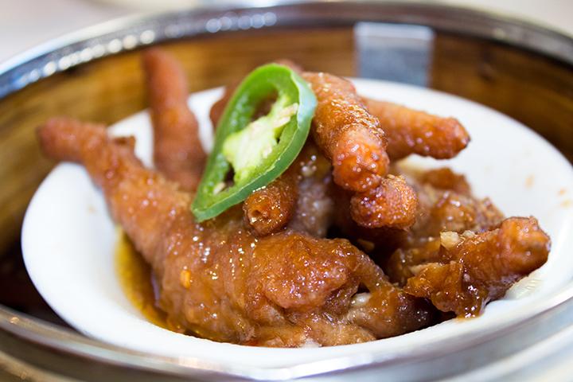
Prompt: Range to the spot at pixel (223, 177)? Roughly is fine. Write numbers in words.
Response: Twenty-one centimetres

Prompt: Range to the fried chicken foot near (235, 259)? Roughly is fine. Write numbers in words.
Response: Nineteen centimetres

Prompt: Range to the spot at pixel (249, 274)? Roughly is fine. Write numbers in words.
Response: Nineteen centimetres

